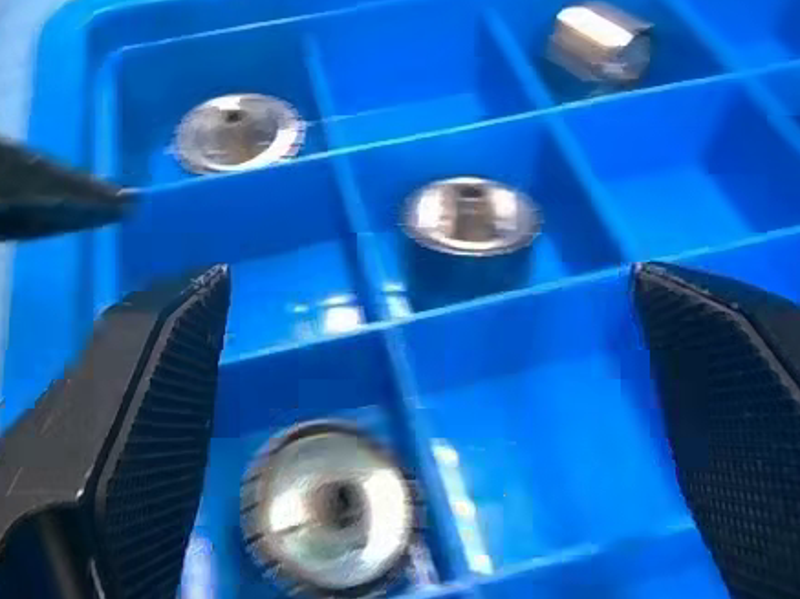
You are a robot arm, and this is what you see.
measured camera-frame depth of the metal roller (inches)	5.6
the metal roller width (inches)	1.4
